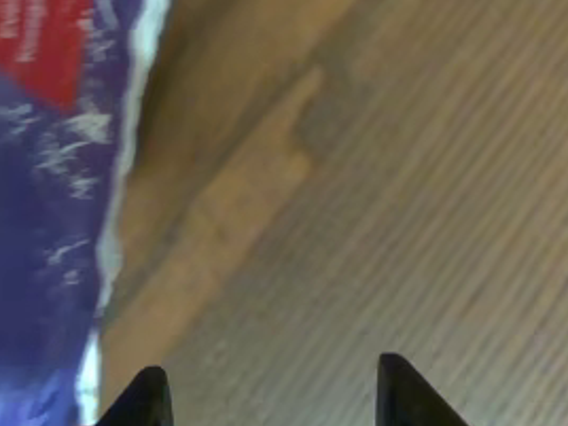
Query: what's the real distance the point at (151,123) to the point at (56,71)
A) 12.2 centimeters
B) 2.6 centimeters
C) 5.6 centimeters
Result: C
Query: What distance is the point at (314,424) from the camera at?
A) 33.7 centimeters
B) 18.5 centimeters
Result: B
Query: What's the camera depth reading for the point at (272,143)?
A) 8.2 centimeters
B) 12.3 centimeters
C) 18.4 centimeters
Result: C
